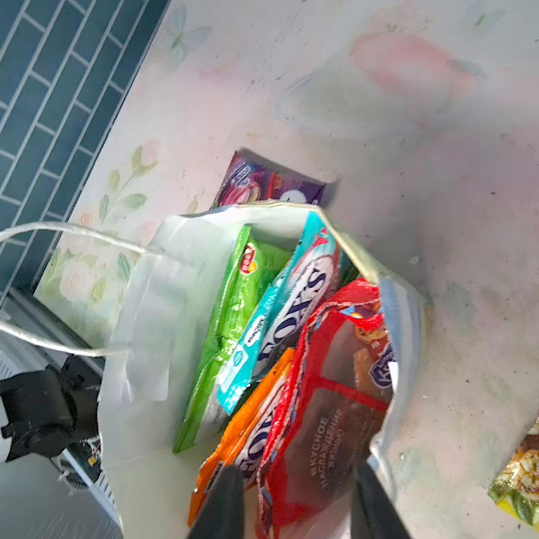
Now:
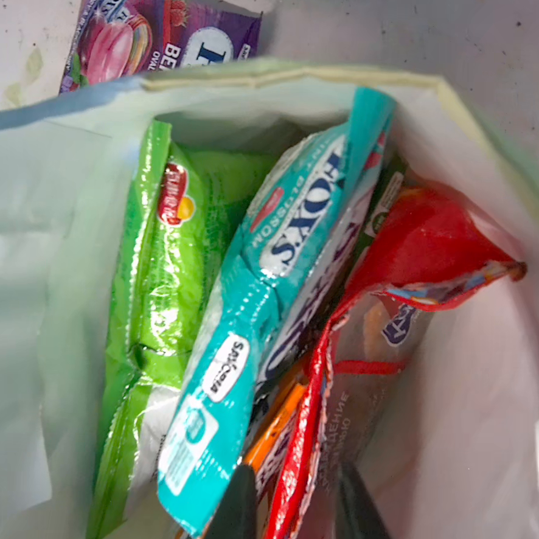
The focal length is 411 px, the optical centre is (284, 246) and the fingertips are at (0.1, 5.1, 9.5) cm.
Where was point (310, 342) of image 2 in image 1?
[300, 333]
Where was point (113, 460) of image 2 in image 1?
[196, 402]
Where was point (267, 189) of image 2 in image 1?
[288, 257]
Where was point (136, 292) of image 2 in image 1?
[223, 307]
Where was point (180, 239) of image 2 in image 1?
[248, 281]
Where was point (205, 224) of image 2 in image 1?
[261, 277]
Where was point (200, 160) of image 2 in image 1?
[263, 247]
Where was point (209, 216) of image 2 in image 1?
[264, 273]
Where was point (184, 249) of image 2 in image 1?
[249, 286]
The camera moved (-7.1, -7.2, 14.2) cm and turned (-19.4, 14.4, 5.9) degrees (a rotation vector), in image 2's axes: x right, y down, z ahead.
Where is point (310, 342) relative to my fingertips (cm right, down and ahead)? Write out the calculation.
In image 1: (300, 333)
Lens distortion: small
With the camera's turn undone = (300, 333) rotated by (19.4, -14.4, -5.9) degrees = (197, 195)
Shift in y = 195 - 342 = -147 px
Pixels from centre = 195 - 246 = -51 px
Depth = (focal length * move down - pixels from centre * move ahead) / shift = (411 * (-7.2) - (-51) * 14.2) / (-147) = (-2959.2 - (-724.2)) / (-147) = -2235 / (-147) = 15.2 cm
Right of the camera ≈ 1.0 cm
Down from the camera ≈ 3.3 cm
From the fingertips = (right, down, depth) - fingertips = (1.0, 3.3, 15.2) - (0.1, 5.1, 9.5) = (0.9, -1.8, 5.7) cm
Between the fingers? no
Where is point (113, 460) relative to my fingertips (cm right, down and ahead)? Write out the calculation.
In image 1: (196, 402)
Lens distortion: small
With the camera's turn undone = (196, 402) rotated by (19.4, -14.4, -5.9) degrees = (100, 275)
Shift in y = 275 - 460 = -185 px
Pixels from centre = 275 - 246 = 29 px
Depth = (focal length * move down - pixels from centre * move ahead) / shift = (411 * (-7.2) - 29 * 14.2) / (-185) = (-2959.2 - 411.8) / (-185) = -3371 / (-185) = 18.2 cm
Right of the camera ≈ -7.6 cm
Down from the camera ≈ 8.8 cm
From the fingertips = (right, down, depth) - fingertips = (-7.6, 8.8, 18.2) - (0.1, 5.1, 9.5) = (-7.7, 3.7, 8.7) cm
Between the fingers? no
